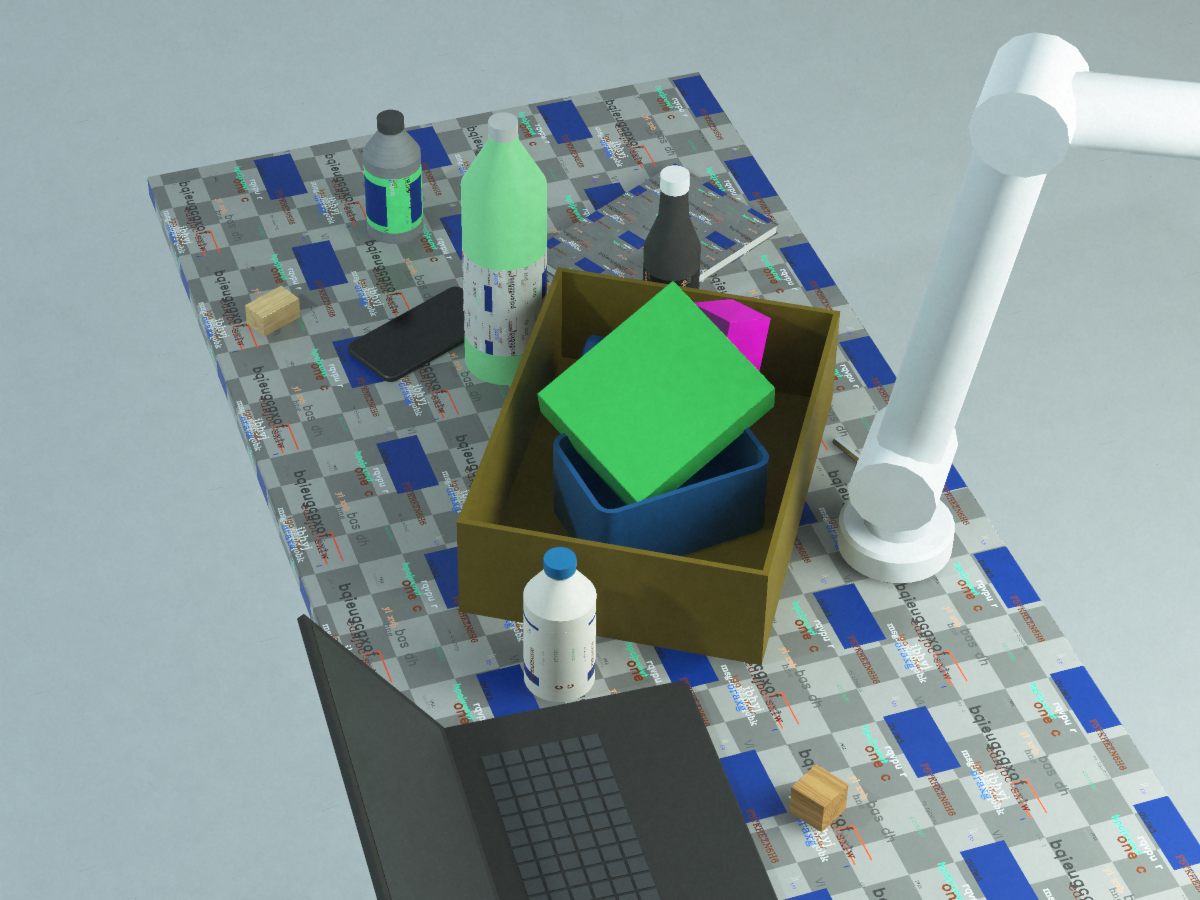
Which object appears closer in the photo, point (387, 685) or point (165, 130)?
point (387, 685)

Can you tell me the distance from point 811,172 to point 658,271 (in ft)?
5.432

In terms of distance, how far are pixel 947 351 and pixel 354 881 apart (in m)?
1.234

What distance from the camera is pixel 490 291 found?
2.953 m

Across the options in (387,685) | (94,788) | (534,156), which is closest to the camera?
(387,685)

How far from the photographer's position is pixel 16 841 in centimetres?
354.3

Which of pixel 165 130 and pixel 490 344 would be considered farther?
pixel 165 130

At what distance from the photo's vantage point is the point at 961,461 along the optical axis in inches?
160.84

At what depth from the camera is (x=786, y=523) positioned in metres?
2.747

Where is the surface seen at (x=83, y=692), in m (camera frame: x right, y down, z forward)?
(-0.674, 0.317, 3.731)

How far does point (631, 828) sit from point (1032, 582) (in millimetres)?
1461

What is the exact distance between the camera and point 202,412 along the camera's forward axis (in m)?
4.143

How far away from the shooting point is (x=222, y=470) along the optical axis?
4052mm

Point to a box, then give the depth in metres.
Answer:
(657,398), 2.810 metres

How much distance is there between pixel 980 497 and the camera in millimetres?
4030

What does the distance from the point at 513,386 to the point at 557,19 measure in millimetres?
2169

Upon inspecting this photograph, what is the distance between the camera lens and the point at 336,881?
3502 millimetres

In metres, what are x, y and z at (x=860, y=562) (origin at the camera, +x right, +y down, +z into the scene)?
(0.257, 0.111, 2.817)
